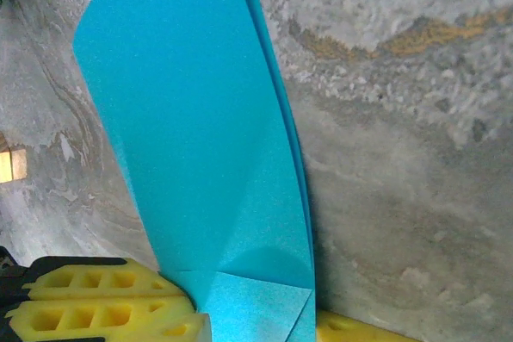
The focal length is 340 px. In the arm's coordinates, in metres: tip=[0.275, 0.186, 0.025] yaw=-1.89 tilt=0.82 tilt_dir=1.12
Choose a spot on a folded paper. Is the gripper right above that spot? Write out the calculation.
Folded paper: pixel (202, 149)
Going straight down, the gripper lands at: (280, 312)
Error right in the picture: about -0.032 m
Error up in the picture: about 0.044 m
Picture right, in the arm's axes = (cos(yaw), sin(yaw)) = (cos(-1.89), sin(-1.89)) = (-0.314, -0.949)
Picture up, in the arm's axes = (-sin(yaw), cos(yaw)) = (0.949, -0.314)
Move = error right * picture right + error up * picture up = -0.032 * (-0.314, -0.949) + 0.044 * (0.949, -0.314) = (0.052, 0.017) m
Target = tip + move = (0.275, 0.186) + (0.052, 0.017) = (0.327, 0.203) m
Length of the move = sqrt(0.052^2 + 0.017^2) = 0.055 m
Lined up (within 0.02 m)? 0.055 >= 0.02, so no
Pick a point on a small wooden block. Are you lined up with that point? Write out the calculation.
Small wooden block: pixel (5, 158)
Going straight down, the gripper lands at: (280, 312)
Error right in the picture: about -0.392 m
Error up in the picture: about -0.009 m, after correcting for the viewing angle (in raw pixels, the point is above the landing spot)
Picture right, in the arm's axes = (cos(yaw), sin(yaw)) = (cos(-1.89), sin(-1.89)) = (-0.314, -0.949)
Picture up, in the arm's axes = (-sin(yaw), cos(yaw)) = (0.949, -0.314)
Move = error right * picture right + error up * picture up = -0.392 * (-0.314, -0.949) + (-0.009) * (0.949, -0.314) = (0.115, 0.375) m
Target = tip + move = (0.275, 0.186) + (0.115, 0.375) = (0.390, 0.561) m
Length of the move = sqrt(0.115^2 + 0.375^2) = 0.392 m
Lined up (within 0.02 m)? 0.392 >= 0.02, so no
